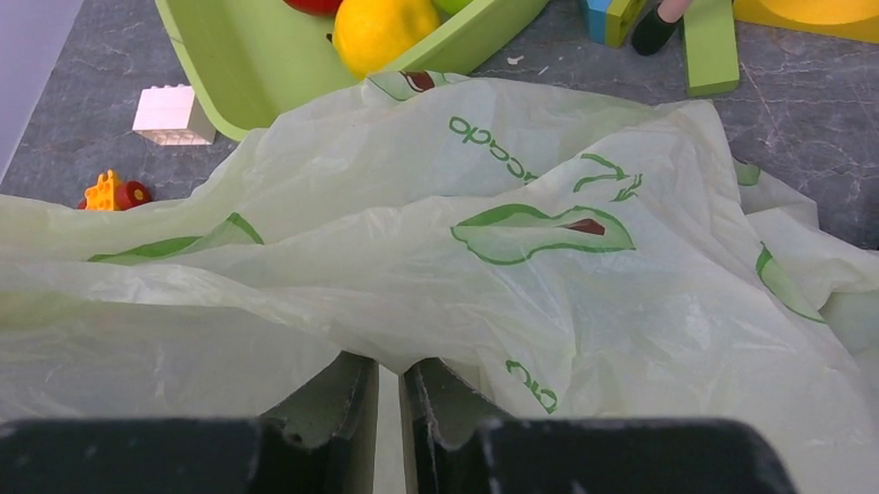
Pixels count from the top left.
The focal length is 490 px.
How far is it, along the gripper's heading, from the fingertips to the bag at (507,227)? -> about 28 millimeters
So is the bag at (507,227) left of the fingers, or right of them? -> right
